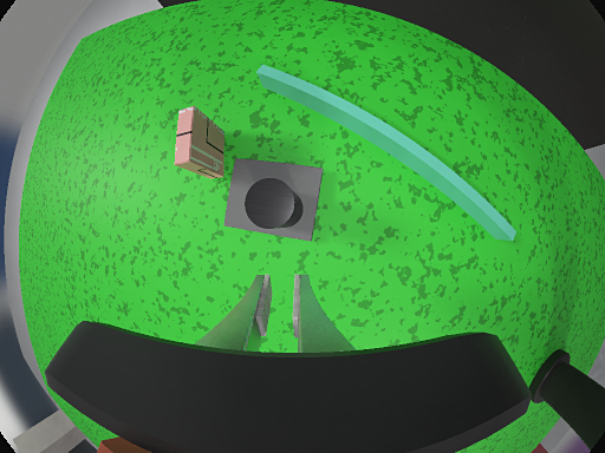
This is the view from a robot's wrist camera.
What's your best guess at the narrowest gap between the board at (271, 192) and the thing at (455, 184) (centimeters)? 4
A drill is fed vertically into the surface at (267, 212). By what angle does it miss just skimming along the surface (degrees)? 90
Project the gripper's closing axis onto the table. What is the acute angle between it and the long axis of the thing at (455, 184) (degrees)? 34
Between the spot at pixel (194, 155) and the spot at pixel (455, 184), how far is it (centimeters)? 19
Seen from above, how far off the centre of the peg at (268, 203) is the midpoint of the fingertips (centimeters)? 4
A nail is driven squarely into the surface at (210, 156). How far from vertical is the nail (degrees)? 90
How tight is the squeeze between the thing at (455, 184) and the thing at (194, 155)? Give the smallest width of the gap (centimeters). 5
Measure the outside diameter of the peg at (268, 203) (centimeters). 3
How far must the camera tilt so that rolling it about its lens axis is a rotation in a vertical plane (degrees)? 84
